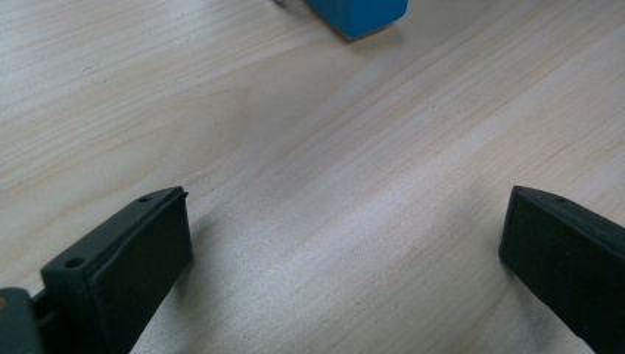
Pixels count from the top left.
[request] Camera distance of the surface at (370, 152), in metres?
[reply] 0.114 m.
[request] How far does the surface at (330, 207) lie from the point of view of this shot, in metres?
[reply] 0.105 m.
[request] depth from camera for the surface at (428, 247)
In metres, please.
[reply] 0.099 m.
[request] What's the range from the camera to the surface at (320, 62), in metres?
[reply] 0.134 m.
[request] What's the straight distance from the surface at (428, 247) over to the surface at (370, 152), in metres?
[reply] 0.037 m.
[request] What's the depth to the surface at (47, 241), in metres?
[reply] 0.099 m.
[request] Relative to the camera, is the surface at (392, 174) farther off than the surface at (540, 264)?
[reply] Yes.
